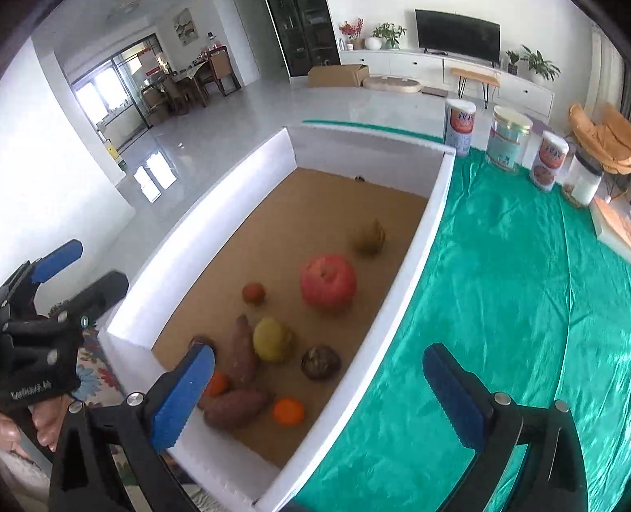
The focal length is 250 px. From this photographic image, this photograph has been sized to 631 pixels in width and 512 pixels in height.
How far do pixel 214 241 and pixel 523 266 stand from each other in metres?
0.466

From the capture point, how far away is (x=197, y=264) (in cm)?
34.6

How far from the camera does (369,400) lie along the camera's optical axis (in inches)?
8.89

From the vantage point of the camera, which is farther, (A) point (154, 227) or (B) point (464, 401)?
(A) point (154, 227)

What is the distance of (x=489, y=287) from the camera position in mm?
266

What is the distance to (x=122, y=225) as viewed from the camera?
1.585 meters

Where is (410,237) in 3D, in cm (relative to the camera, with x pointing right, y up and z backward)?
(13.1, 2.6, -32.6)

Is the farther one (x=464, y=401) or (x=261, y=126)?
(x=261, y=126)

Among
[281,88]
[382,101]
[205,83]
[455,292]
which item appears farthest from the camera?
[205,83]

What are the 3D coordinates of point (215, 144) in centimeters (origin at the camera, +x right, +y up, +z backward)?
(-94.4, 107.3, -206.3)

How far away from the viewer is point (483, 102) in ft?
5.585

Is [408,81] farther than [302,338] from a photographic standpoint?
Yes

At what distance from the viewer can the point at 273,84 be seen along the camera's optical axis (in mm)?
2959

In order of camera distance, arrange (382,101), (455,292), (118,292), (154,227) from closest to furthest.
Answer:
1. (118,292)
2. (455,292)
3. (154,227)
4. (382,101)

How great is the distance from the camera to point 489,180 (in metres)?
0.375

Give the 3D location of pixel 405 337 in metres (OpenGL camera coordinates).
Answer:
(0.102, -0.091, -0.258)

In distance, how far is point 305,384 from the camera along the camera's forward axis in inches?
9.54

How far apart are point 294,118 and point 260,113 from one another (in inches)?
21.34

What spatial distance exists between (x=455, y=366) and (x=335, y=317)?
0.207 m

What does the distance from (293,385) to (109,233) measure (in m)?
2.100

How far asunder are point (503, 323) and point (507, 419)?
25.6cm

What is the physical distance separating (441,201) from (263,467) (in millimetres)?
337

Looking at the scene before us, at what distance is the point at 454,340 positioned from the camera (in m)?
0.241
